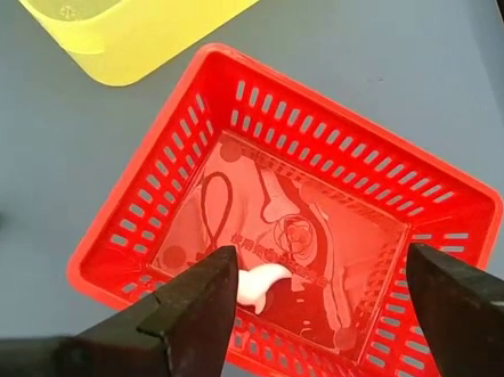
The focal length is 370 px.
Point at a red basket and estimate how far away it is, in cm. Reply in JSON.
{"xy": [250, 129], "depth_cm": 19.7}
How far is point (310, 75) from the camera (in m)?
0.228
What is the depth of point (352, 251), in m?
0.208
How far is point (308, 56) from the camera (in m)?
0.230
